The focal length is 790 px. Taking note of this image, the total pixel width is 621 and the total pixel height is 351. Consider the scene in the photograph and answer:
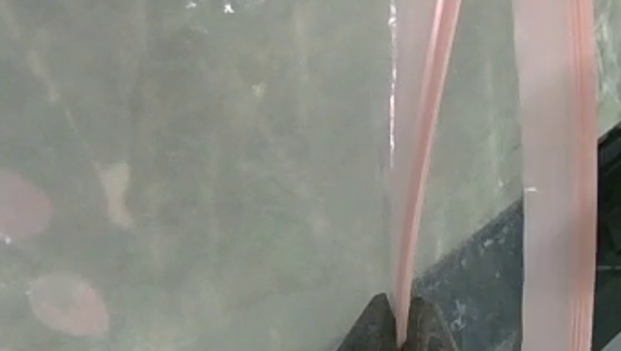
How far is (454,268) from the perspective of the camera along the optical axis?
1.495 ft

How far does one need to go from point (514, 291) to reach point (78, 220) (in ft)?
0.87

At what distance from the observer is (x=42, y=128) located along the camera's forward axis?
1.134 ft

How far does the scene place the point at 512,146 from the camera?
1.563ft

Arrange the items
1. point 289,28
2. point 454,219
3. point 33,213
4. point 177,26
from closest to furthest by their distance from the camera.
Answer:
point 33,213 < point 177,26 < point 289,28 < point 454,219

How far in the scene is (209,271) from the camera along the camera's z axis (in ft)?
1.25

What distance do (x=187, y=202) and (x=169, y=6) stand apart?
0.09 m

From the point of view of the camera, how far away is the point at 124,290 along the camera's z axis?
36.2 centimetres

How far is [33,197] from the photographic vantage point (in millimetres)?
344

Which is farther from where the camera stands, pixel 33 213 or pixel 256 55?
pixel 256 55

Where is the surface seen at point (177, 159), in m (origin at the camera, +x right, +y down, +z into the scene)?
(-0.059, -0.007, 0.373)

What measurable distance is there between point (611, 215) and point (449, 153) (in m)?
0.14

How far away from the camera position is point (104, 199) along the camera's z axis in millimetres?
358

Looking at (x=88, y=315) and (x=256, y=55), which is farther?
(x=256, y=55)

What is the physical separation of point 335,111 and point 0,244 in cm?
16.8

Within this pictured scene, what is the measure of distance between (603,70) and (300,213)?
0.824ft

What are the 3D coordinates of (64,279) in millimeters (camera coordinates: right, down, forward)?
(-102, 44, 350)

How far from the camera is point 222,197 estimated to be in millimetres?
384

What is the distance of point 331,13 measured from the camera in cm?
41.1

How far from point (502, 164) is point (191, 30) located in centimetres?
20.4

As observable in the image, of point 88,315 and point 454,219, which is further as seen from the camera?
point 454,219

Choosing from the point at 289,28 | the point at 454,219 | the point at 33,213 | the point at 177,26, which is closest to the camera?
the point at 33,213

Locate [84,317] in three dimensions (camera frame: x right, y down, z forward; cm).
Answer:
(-9.5, 6.1, 35.4)
